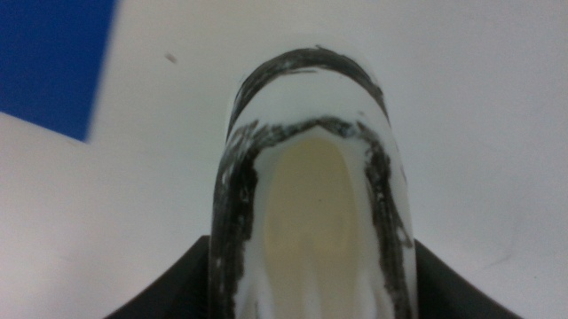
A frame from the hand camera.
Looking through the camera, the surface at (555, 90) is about 20 cm away.
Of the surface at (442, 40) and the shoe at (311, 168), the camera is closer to the shoe at (311, 168).
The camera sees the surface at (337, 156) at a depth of 10 cm.
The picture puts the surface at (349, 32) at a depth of 19 cm.
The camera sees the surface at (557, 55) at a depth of 19 cm.
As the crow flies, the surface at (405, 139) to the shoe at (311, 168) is 12 cm.
